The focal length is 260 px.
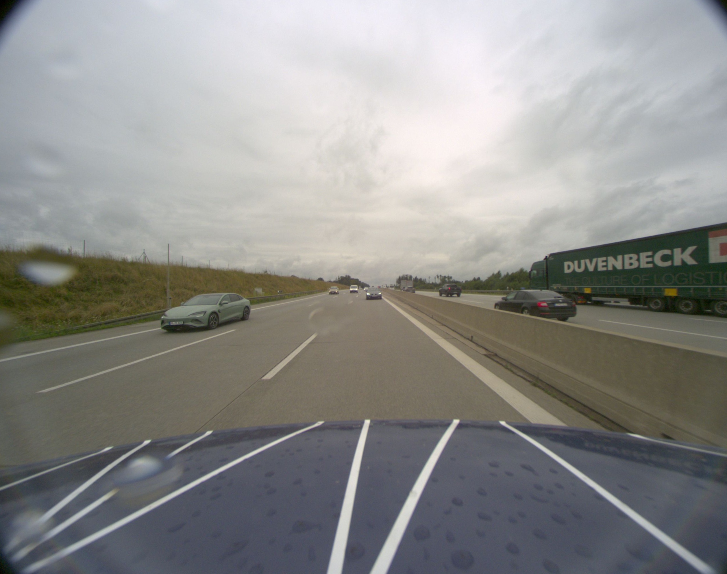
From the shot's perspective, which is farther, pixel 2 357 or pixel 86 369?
pixel 2 357

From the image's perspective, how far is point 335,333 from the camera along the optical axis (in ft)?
30.7

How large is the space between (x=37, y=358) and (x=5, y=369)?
45.5 inches

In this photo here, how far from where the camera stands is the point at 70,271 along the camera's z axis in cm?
1725

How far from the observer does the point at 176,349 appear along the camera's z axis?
7928 mm

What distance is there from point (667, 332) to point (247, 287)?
4008cm

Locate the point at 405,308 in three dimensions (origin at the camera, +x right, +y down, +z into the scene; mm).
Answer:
(2816, 1467, 17410)

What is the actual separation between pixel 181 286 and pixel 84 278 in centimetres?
793

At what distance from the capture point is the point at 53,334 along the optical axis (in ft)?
35.1

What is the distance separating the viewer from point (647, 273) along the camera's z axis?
46.0 ft

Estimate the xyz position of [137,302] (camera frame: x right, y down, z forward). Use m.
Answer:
(-16.27, 1.10, 19.27)

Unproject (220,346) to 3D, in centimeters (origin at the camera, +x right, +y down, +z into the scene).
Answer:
(-429, 180, 797)

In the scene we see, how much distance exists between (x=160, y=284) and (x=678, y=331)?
31.6 meters

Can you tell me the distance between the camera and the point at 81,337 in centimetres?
1077

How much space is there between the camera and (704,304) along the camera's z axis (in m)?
11.6

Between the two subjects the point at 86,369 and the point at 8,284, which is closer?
the point at 86,369

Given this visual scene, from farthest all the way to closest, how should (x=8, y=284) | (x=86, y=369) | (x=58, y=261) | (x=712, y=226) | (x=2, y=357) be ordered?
(x=58, y=261) > (x=8, y=284) > (x=712, y=226) > (x=2, y=357) > (x=86, y=369)

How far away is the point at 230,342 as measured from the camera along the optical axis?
855cm

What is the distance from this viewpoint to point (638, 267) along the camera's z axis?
14.4 m

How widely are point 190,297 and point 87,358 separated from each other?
63.5 ft

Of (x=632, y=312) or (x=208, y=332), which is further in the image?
(x=208, y=332)

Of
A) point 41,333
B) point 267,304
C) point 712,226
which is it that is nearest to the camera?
point 41,333

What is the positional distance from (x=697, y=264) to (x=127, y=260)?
3727 centimetres
